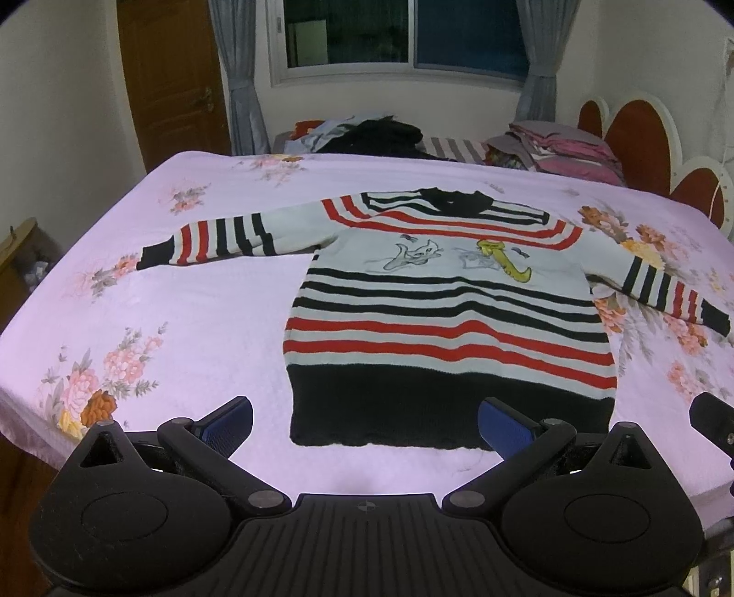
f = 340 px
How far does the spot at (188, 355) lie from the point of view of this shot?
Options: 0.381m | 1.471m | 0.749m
0.381m
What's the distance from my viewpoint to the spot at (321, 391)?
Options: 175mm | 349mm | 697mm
349mm
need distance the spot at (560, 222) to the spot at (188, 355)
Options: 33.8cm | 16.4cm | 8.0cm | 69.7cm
69.7cm
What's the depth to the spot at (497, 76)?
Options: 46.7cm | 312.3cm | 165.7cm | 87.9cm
165.7cm
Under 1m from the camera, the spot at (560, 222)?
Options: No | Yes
Yes
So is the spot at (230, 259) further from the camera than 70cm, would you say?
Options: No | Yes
No
